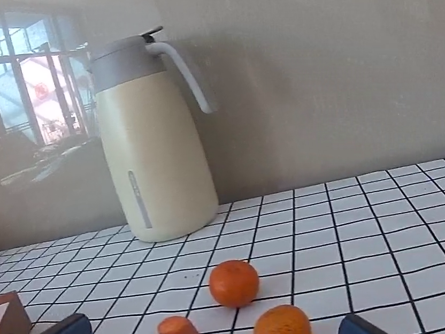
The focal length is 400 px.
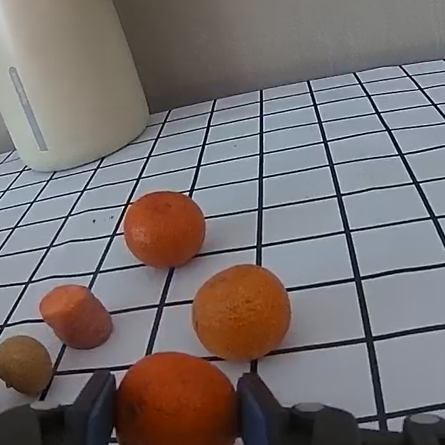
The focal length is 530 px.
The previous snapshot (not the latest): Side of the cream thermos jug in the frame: left.
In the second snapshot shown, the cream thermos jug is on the left.
